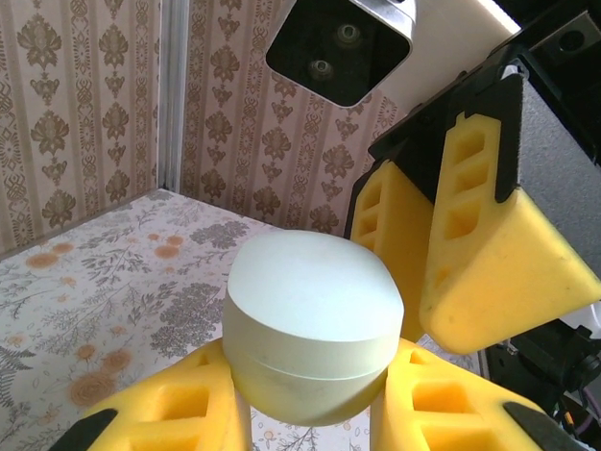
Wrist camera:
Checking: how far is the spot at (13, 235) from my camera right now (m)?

0.596 m

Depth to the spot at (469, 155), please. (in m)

0.105 m

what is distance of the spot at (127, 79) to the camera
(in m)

0.721 m

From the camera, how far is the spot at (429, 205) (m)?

0.139 m

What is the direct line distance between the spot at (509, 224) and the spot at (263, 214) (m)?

0.818 m

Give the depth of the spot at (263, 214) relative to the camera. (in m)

0.887 m

